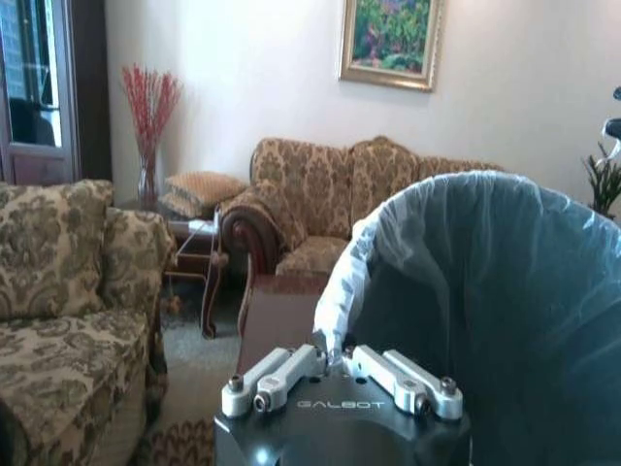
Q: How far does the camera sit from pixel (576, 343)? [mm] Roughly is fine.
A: Looking through the camera, pixel (576, 343) is about 231 mm away.
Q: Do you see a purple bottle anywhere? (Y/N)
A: N
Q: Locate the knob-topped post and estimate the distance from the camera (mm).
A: I'd need a view that shows the knob-topped post, and this one doesn't.
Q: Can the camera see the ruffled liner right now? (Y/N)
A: Y
